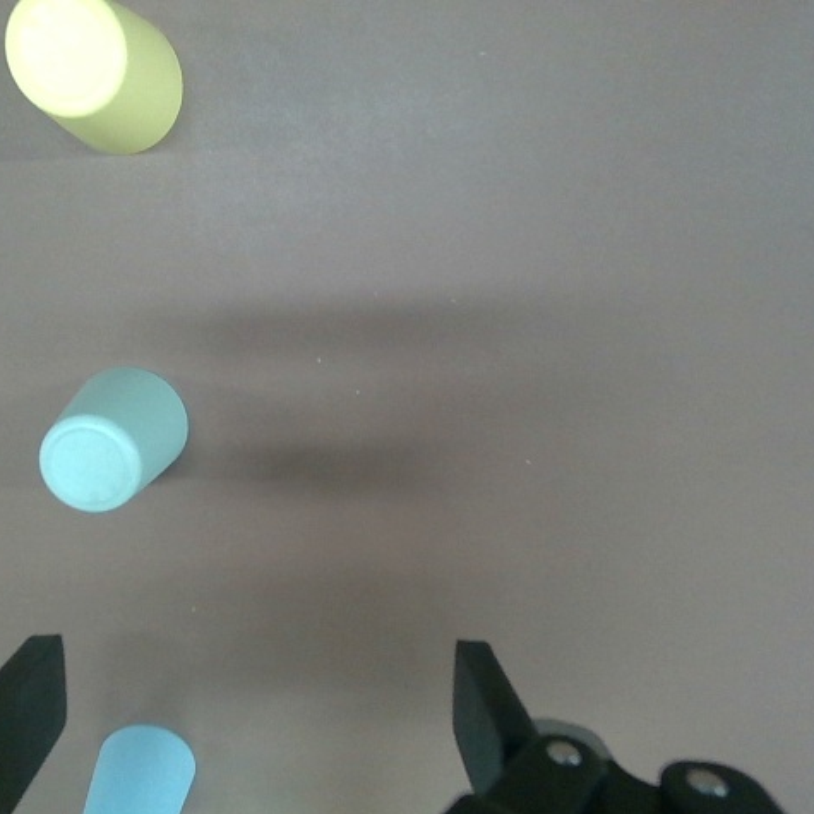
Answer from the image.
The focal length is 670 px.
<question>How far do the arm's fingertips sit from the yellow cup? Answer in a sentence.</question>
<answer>The straight-line distance between the gripper tips and the yellow cup is 10.8 inches.</answer>
